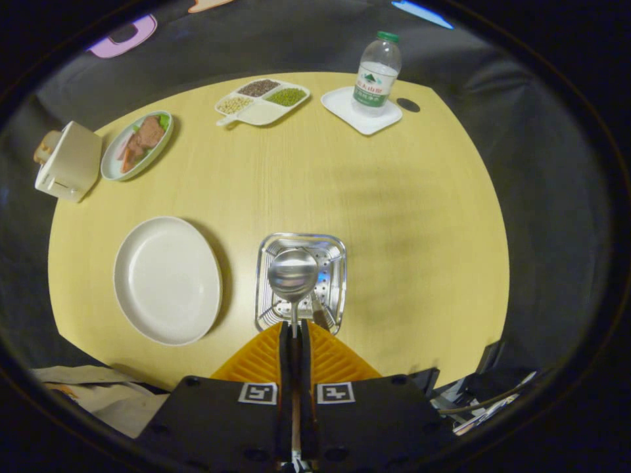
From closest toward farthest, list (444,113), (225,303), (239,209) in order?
(225,303) → (239,209) → (444,113)

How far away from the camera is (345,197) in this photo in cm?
30.0

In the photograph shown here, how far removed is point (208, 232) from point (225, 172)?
0.377 ft

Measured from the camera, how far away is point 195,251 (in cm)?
26.7

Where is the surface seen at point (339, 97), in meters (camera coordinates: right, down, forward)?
(0.055, -0.321, 0.346)

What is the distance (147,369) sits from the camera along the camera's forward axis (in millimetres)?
225

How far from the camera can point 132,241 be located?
251 millimetres

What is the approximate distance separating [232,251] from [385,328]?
0.244 metres

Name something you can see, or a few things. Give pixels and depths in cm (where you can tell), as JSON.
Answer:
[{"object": "white oval plate", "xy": [166, 280], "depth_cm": 25.9}, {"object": "round pale-yellow wooden table", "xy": [398, 217], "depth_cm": 29.4}, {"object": "square silver wire cutlery holder", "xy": [332, 253]}, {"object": "shiny steel spoon", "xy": [293, 274], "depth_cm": 14.7}, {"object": "small white square tray", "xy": [360, 117], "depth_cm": 33.2}, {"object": "cream boxy toaster-like appliance", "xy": [68, 162]}]

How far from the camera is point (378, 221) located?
0.292 meters

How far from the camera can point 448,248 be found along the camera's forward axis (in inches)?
11.18

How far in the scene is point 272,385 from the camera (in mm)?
61

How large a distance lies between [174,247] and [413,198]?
1.208ft

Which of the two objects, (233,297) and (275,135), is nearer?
(233,297)

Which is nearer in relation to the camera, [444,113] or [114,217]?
[114,217]

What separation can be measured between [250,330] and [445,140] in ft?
1.676

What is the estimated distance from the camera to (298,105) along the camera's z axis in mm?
347

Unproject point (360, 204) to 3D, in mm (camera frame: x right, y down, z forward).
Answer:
(64, -52, 298)
